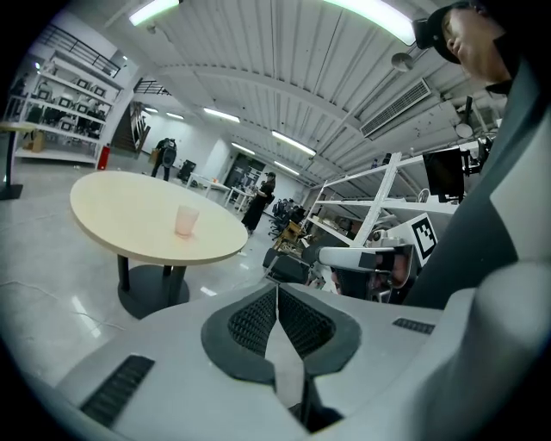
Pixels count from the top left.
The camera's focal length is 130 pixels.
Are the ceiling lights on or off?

The ceiling lights are on.

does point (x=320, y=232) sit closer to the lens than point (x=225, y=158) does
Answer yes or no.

yes

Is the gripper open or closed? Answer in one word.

Open

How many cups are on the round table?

There is one cup on the round table.

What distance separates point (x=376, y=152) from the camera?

The estimated depth of point (x=376, y=152) from the camera is 2.23 meters.

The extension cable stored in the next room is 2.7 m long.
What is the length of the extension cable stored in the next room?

The extension cable is 2.7 m long.

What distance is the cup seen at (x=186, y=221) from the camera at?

In this image, the depth of the cup seen at (x=186, y=221) is roughly 0.41 meters.

